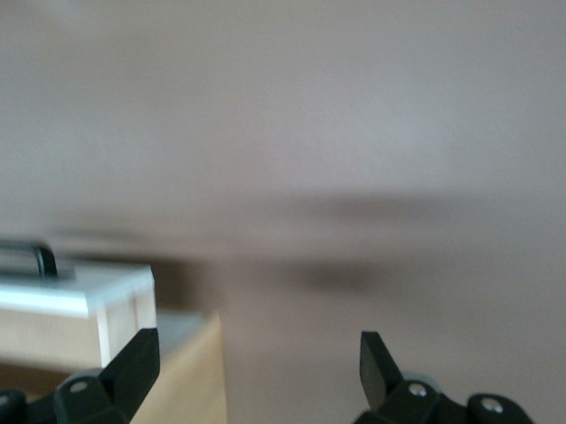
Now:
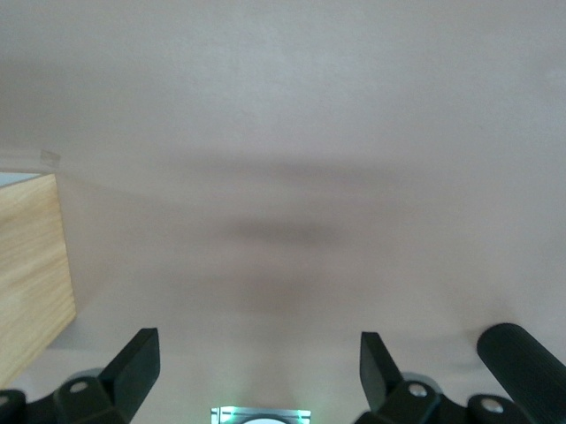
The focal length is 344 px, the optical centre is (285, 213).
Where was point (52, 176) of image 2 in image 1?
[218, 318]
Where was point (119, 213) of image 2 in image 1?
[293, 367]
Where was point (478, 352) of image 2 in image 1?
out of view
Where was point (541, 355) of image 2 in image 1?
out of view
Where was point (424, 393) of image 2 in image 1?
on the gripper
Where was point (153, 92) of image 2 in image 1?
[343, 221]
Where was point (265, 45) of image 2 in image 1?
[502, 153]
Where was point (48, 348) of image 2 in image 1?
out of view
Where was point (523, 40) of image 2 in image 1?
out of view
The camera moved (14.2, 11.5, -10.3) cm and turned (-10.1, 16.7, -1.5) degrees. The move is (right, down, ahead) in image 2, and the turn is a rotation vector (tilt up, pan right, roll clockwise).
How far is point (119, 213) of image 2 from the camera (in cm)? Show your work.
Same point in image 1: (293, 367)
Lens distortion: small
With the camera's turn undone = (293, 367) rotated by (10.1, -16.7, 1.5) degrees = (190, 302)
Disparity in y = 302 - 213 = 89 px
Pixels from centre = 302 - 213 = 89 px
Depth = (focal length * move down - pixels from centre * move ahead) / disparity = (344 * 11.5 - 89 * (-10.3)) / 89 = (3956 - (-916.7)) / 89 = 4872.7 / 89 = 54.7 cm
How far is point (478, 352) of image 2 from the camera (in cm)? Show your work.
Same point in image 1: out of view, so can't triangulate
Estimated depth ~ 63.1 cm
